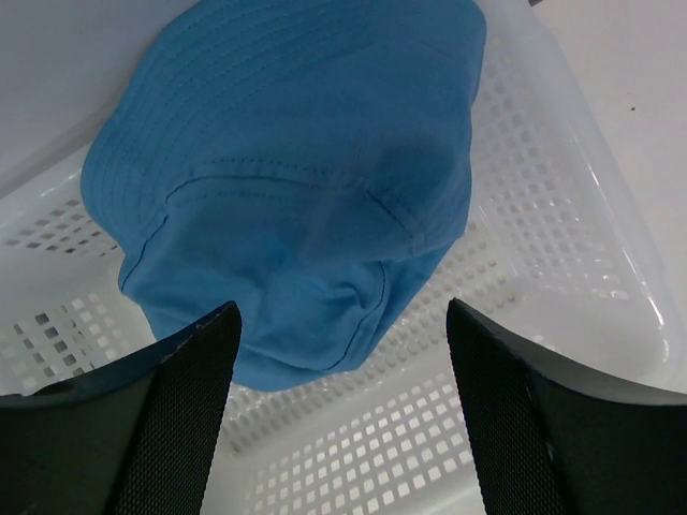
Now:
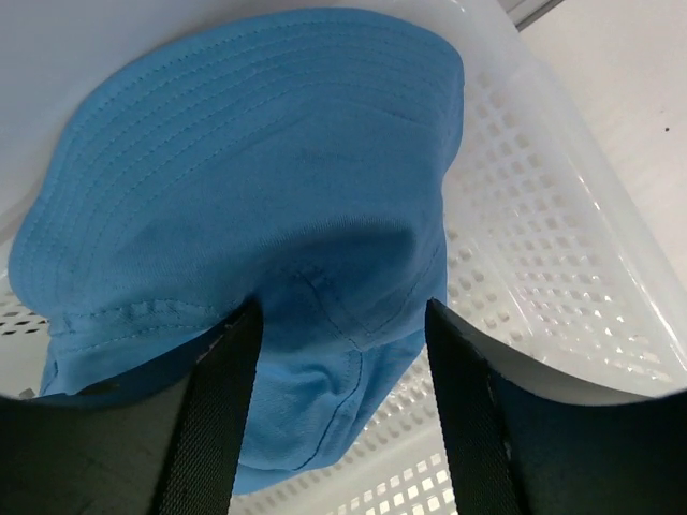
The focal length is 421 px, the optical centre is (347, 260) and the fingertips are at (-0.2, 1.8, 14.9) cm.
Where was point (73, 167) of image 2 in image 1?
[154, 81]
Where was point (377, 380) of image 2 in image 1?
[394, 298]
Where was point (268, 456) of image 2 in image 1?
[304, 356]
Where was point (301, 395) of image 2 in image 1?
[334, 307]
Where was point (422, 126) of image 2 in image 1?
[458, 62]
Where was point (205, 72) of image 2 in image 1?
[278, 8]
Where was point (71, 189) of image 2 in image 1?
[150, 100]
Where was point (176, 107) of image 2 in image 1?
[251, 35]
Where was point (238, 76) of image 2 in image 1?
[307, 14]
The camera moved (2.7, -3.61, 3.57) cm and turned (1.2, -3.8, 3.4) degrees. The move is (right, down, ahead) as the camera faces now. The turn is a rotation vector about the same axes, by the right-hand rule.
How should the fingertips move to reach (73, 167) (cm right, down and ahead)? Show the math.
Same point in image 1: (154, 81)
Lens distortion: small
Corrected for the turn = (154, 81) rotated by (-1.2, 3.8, -3.4) degrees = (179, 107)
Disparity in x = 179 - 73 = 106 px
Pixels from centre = 179 - 347 = -168 px
Depth = (focal length · move right - pixels from centre · move ahead) / disparity = (421 · 2.7 - (-168) · 3.57) / 106 = (1136.7 - (-599.76)) / 106 = 1736.46 / 106 = 16.4 cm
Right of the camera = (x - centre x) · depth / focal length = (73 - 347) · 16.4 / 421 = -10.7 cm
Down from the camera = (y - centre y) · depth / focal length = (167 - 260) · 16.4 / 421 = -3.6 cm
From the fingertips = (right, down, depth) - fingertips = (-10.7, -3.6, 16.4) - (-0.2, 1.8, 14.9) = (-10.5, -5.4, 1.5) cm
Would closing now pinch that exact spot? no
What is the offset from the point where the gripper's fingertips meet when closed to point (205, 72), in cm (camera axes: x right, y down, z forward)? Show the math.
Same point in image 1: (278, 8)
Lens distortion: small
Corrected for the turn = (278, 8) rotated by (-1.2, 3.8, -3.4) degrees = (293, 26)
Disparity in x = 293 - 205 = 88 px
Pixels from centre = 293 - 347 = -54 px
Depth = (focal length · move right - pixels from centre · move ahead) / disparity = (421 · 2.7 - (-54) · 3.57) / 88 = (1136.7 - (-192.78)) / 88 = 1329.48 / 88 = 15.1 cm
Right of the camera = (x - centre x) · depth / focal length = (205 - 347) · 15.1 / 421 = -5.1 cm
Down from the camera = (y - centre y) · depth / focal length = (72 - 260) · 15.1 / 421 = -6.7 cm
From the fingertips = (right, down, depth) - fingertips = (-5.1, -6.7, 15.1) - (-0.2, 1.8, 14.9) = (-4.9, -8.5, 0.2) cm
Would closing now pinch that exact spot? no
